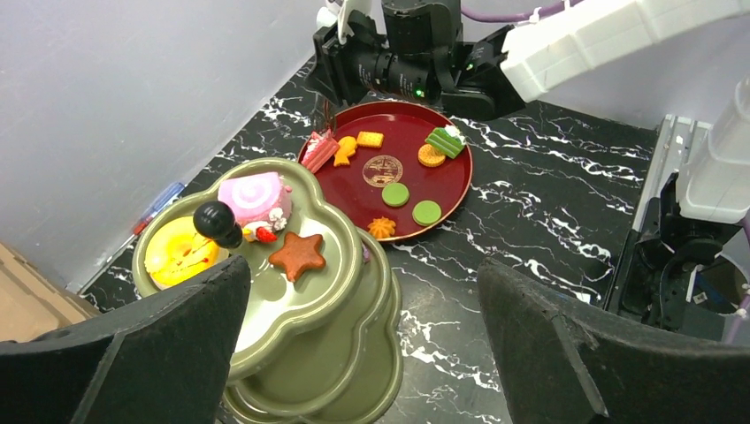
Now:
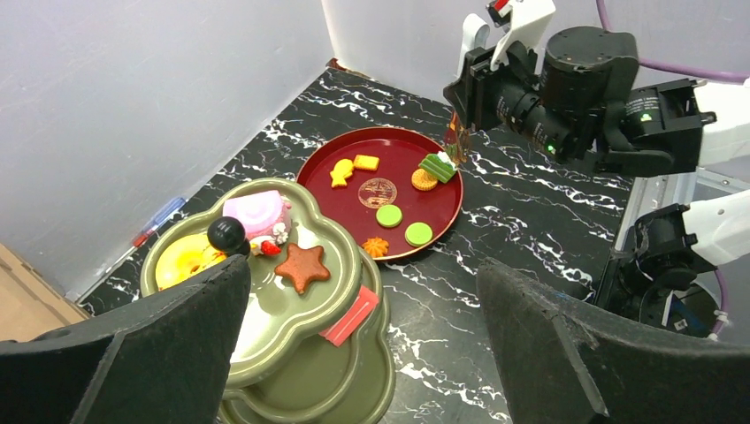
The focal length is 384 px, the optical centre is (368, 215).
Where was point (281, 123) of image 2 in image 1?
[280, 101]
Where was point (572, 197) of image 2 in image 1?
[588, 169]
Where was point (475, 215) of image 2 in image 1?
[485, 191]
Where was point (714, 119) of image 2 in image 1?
moved
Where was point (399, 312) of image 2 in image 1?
[408, 294]
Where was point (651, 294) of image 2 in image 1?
[672, 268]
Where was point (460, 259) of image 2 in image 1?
[470, 237]
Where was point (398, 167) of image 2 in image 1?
[403, 143]
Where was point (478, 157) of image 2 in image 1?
[488, 130]
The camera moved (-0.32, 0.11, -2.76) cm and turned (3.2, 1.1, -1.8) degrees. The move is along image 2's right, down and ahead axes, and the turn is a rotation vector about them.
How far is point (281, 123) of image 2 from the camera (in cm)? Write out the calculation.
Match in image 1: (280, 101)
Lens distortion: small
Without the rotation = (280, 101) rotated by (-3.2, -1.1, 1.8) degrees = (277, 121)
Disparity in x = 277 - 281 = -4 px, too small to triangulate
Depth ≈ 84.7 cm
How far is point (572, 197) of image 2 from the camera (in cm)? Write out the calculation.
Match in image 1: (588, 169)
Lens distortion: small
Without the rotation = (588, 169) rotated by (-3.2, -1.1, 1.8) degrees = (578, 198)
Disparity in x = 578 - 572 = 6 px, too small to triangulate
Depth ≈ 67.0 cm
